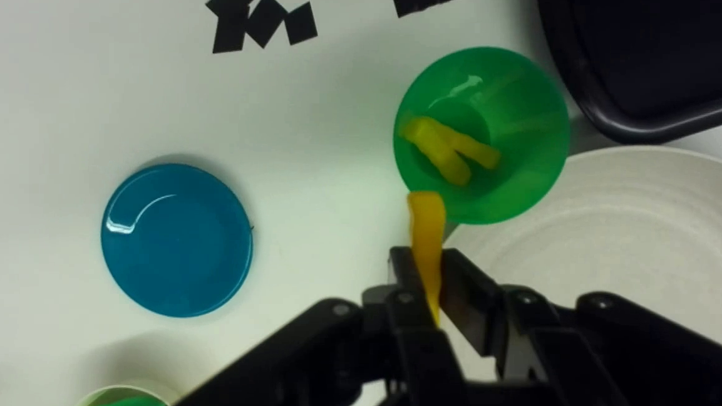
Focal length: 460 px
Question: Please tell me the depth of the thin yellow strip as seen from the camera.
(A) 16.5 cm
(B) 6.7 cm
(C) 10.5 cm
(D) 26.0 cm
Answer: (A) 16.5 cm

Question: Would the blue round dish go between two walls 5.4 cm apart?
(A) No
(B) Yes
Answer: (A) No

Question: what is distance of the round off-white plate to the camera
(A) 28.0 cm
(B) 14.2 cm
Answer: (A) 28.0 cm

